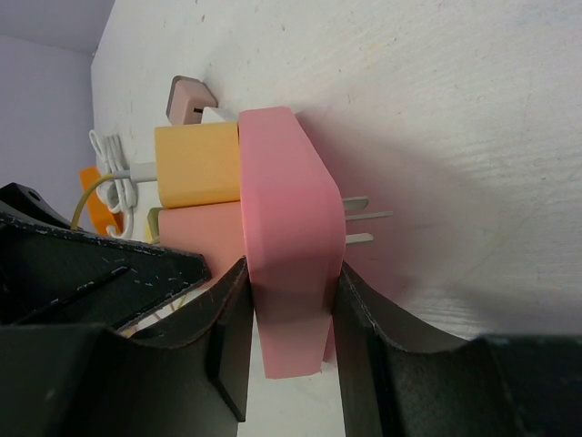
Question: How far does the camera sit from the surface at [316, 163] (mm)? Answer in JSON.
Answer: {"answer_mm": 127}

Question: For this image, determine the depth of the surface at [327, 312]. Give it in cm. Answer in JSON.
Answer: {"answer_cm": 13.8}

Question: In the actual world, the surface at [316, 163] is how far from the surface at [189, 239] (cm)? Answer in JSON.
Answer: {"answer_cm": 7.8}

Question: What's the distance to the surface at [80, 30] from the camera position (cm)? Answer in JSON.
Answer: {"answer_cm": 70.5}

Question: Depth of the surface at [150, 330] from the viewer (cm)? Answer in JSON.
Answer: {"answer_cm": 7.5}

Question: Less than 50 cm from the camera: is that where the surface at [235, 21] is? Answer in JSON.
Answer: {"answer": true}

